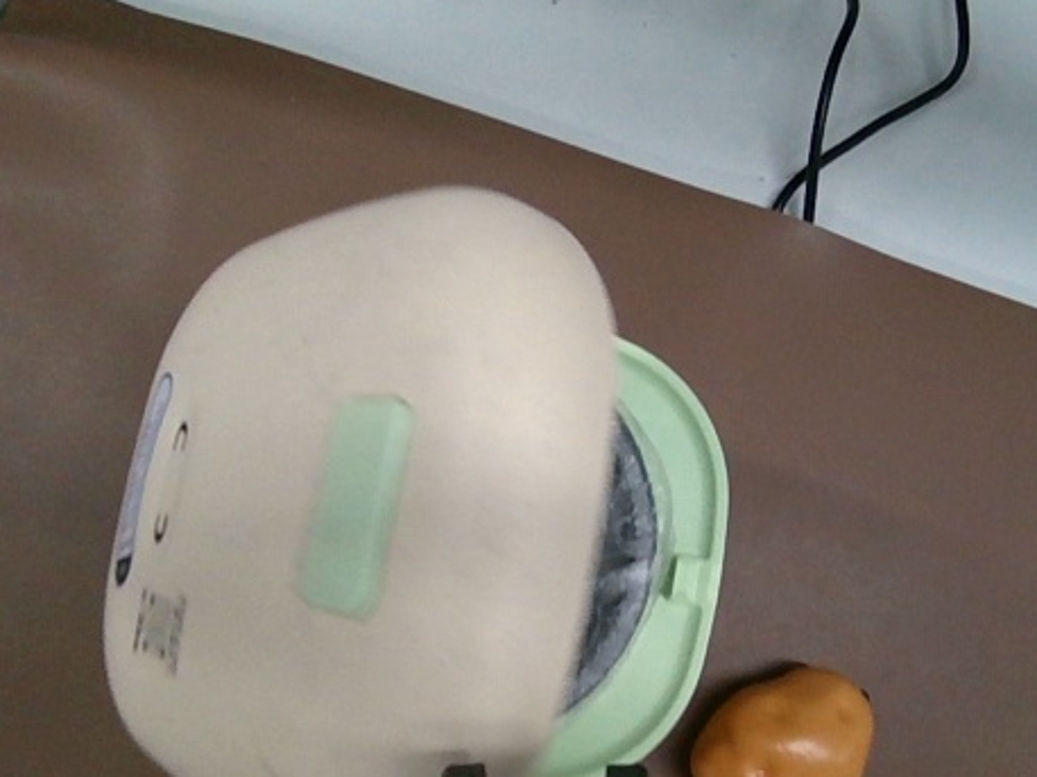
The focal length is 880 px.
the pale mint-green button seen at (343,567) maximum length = 4.1 centimetres
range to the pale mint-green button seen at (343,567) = 16.2 centimetres
